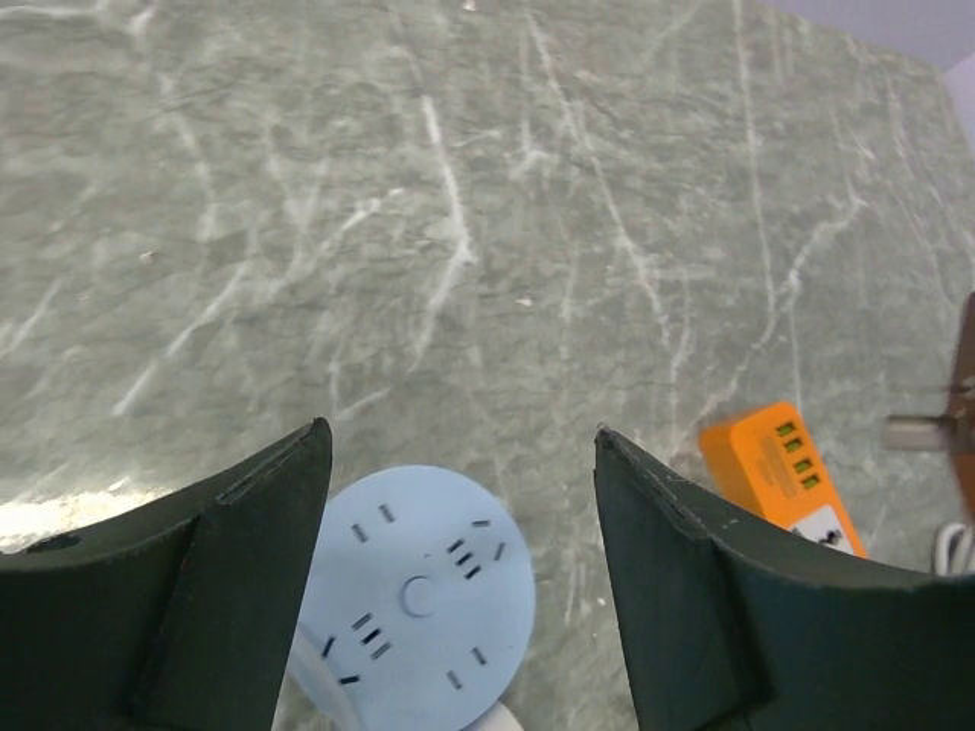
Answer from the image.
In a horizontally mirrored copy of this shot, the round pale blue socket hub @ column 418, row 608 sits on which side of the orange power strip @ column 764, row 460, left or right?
right
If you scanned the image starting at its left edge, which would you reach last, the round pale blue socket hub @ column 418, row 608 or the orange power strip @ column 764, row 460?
the orange power strip
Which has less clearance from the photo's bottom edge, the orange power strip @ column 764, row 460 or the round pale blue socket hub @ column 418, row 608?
the round pale blue socket hub
